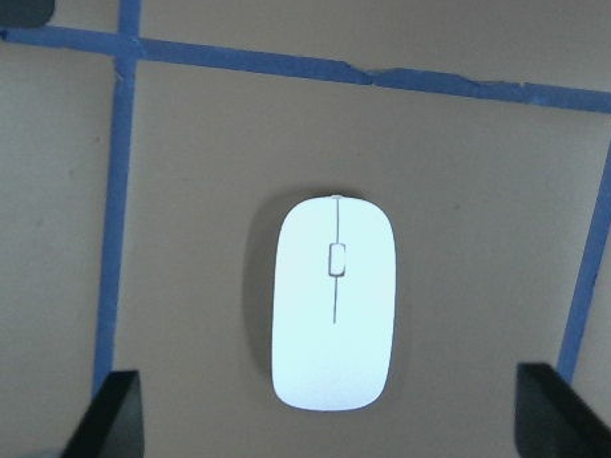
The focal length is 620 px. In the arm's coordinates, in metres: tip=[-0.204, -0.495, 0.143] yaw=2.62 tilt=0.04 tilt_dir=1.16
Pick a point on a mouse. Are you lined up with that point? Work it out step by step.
Mouse: pixel (336, 267)
Going straight down, the gripper lands at: (303, 237)
Offset right in the image ≈ 0.016 m
Offset up in the image ≈ -0.014 m
Image right, in the arm's axes = (cos(yaw), sin(yaw)) = (cos(2.62), sin(2.62)) = (-0.867, 0.498)
Image up, in the arm's axes = (-sin(yaw), cos(yaw)) = (-0.498, -0.867)
Move = offset right × image right + offset up × image up = 0.016 × (-0.867, 0.498) + (-0.014) × (-0.498, -0.867) = (-0.007, 0.020) m
Target = tip + move = (-0.204, -0.495) + (-0.007, 0.020) = (-0.211, -0.475) m
Length of the move = √((-0.007)² + 0.020²) = 0.021 m
Lined up (within 0.02 m)? 0.021 ≥ 0.02, so no
